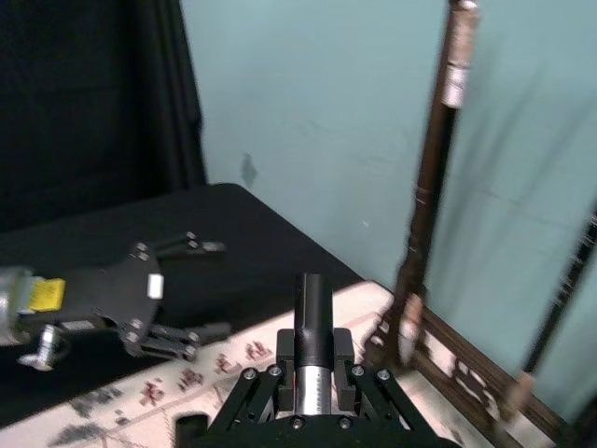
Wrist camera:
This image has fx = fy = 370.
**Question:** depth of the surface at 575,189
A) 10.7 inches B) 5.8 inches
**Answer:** A)

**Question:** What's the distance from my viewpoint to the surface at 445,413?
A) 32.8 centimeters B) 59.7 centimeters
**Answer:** A)

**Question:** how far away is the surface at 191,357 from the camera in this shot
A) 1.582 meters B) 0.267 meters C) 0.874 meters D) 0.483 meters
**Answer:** B)

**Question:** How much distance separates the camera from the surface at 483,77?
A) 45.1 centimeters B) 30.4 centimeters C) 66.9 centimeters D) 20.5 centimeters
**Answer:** B)

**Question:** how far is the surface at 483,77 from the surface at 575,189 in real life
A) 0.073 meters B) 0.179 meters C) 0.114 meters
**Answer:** C)

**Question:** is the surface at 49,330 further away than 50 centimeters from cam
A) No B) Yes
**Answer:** A)

